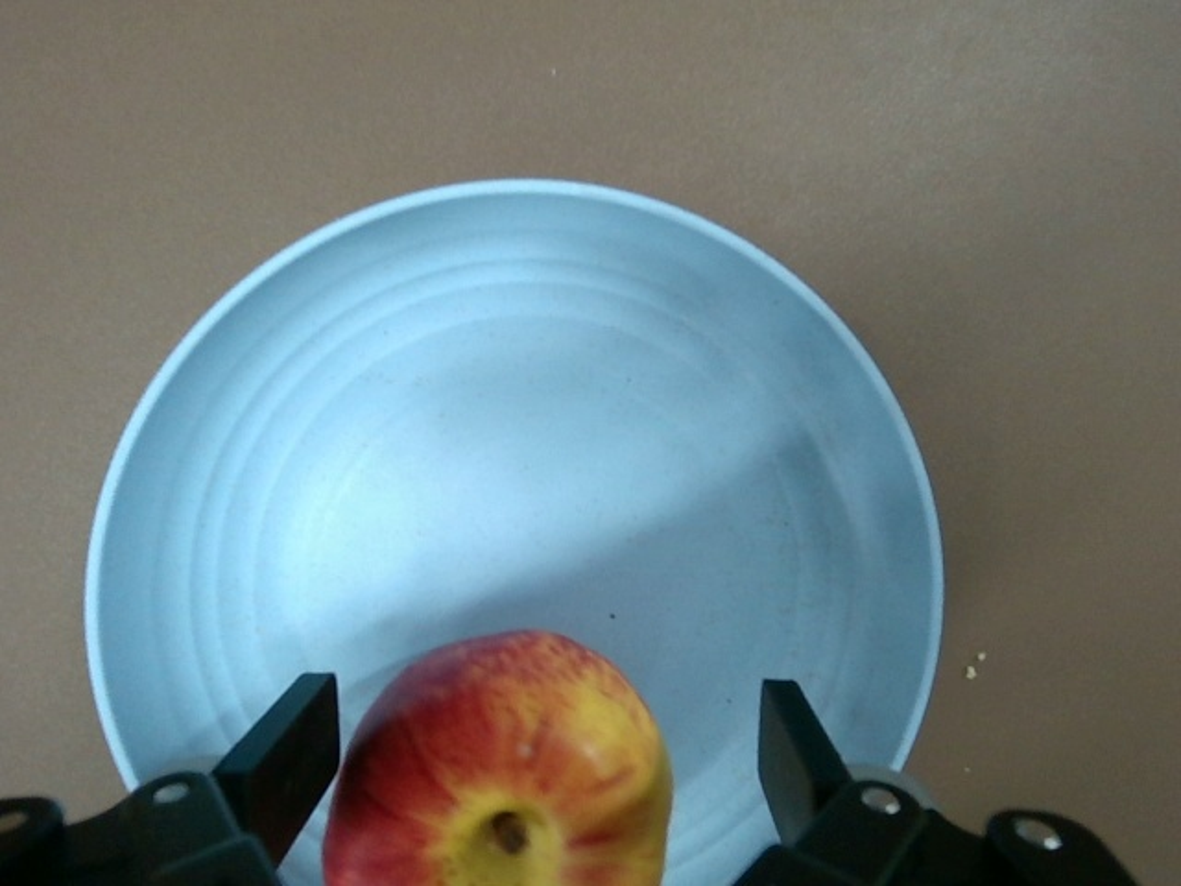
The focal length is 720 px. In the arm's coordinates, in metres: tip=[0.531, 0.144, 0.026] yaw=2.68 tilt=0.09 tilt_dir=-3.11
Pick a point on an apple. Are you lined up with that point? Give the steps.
Apple: at (499, 761)
Where the gripper would land: (551, 721)
Offset right in the image: about -0.010 m
Offset up in the image: about 0.005 m (measured in the arm's xy plane; from this camera angle, the point appears below the landing spot)
Image right, in the arm's axes = (cos(yaw), sin(yaw)) = (cos(2.68), sin(2.68)) = (-0.895, 0.445)
Image up, in the arm's axes = (-sin(yaw), cos(yaw)) = (-0.445, -0.895)
Move = offset right * image right + offset up * image up = -0.010 * (-0.895, 0.445) + 0.005 * (-0.445, -0.895) = (0.007, -0.009) m
New position = tip + move = (0.531, 0.144) + (0.007, -0.009) = (0.538, 0.135) m
Length of the move = sqrt(0.007^2 + (-0.009)^2) = 0.011 m
Lined up (within 0.02 m)? 0.011 < 0.02, so yes
